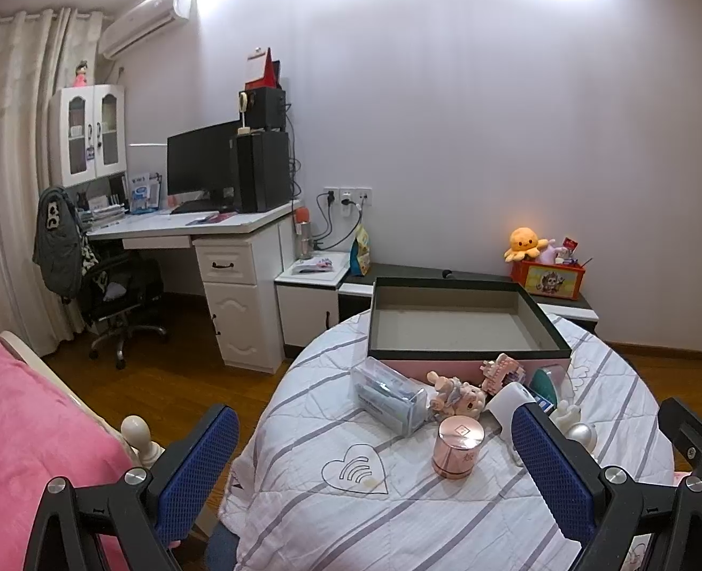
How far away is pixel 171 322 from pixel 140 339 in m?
0.26

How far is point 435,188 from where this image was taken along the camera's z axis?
58.86 inches

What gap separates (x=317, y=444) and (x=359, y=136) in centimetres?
147.7

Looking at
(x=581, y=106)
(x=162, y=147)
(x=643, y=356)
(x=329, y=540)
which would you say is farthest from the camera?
(x=162, y=147)

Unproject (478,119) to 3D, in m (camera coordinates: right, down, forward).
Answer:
(0.577, -0.786, 1.313)

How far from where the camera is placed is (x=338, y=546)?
21.7 centimetres

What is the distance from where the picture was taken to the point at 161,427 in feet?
3.80

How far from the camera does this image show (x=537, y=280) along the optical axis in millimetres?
1308

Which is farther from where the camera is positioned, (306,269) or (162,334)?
(162,334)

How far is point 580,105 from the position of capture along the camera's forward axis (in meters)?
1.12

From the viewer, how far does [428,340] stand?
498 millimetres

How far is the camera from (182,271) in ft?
6.92

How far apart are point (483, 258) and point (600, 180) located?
2.519 ft

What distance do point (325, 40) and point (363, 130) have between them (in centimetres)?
55.2

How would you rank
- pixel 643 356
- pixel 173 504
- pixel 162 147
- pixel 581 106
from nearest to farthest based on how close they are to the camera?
pixel 173 504 < pixel 581 106 < pixel 643 356 < pixel 162 147

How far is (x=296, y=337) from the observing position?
1568 mm

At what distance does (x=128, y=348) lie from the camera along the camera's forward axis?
1.68 m

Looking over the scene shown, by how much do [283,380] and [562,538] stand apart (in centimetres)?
38.9

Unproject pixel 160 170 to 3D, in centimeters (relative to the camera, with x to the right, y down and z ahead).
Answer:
(-129.3, -79.1, 187.2)

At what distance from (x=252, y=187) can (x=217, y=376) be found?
0.91m

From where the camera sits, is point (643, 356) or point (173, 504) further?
point (643, 356)

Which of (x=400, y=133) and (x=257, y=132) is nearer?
(x=257, y=132)

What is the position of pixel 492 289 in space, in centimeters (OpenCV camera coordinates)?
(26.4, 0.4, 57.9)
